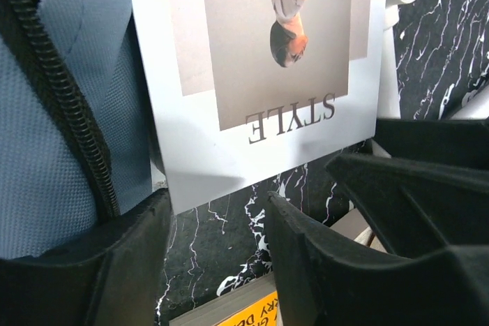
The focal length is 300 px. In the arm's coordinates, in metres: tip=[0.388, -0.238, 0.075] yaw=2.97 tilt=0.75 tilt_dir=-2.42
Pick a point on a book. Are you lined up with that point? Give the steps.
Book: pixel (262, 57)
Going straight down, the gripper lands at: (210, 193)
Offset right in the image ~ 0.029 m
Offset up in the image ~ 0.066 m
Image right, in the arm's axes = (cos(yaw), sin(yaw)) = (cos(2.97), sin(2.97)) = (-0.985, 0.171)
Image up, in the arm's axes = (-sin(yaw), cos(yaw)) = (-0.171, -0.985)
Move = offset right * image right + offset up * image up = 0.029 * (-0.985, 0.171) + 0.066 * (-0.171, -0.985) = (-0.040, -0.060) m
New position = tip + move = (0.388, -0.238) + (-0.040, -0.060) = (0.348, -0.298) m
Distance to move = sqrt((-0.040)**2 + (-0.060)**2) = 0.072 m
Lined up (within 0.02 m)? 0.072 >= 0.02, so no
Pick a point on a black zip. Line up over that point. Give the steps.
Black zip: pixel (8, 6)
Going straight down, the gripper lands at: (210, 193)
Offset right in the image ~ -0.071 m
Offset up in the image ~ 0.076 m
Image right, in the arm's axes = (cos(yaw), sin(yaw)) = (cos(2.97), sin(2.97)) = (-0.985, 0.171)
Image up, in the arm's axes = (-sin(yaw), cos(yaw)) = (-0.171, -0.985)
Move = offset right * image right + offset up * image up = -0.071 * (-0.985, 0.171) + 0.076 * (-0.171, -0.985) = (0.057, -0.087) m
New position = tip + move = (0.388, -0.238) + (0.057, -0.087) = (0.445, -0.325) m
Distance to move = sqrt(0.057**2 + (-0.087)**2) = 0.104 m
Already lined up (within 0.02 m)? 0.104 >= 0.02, so no
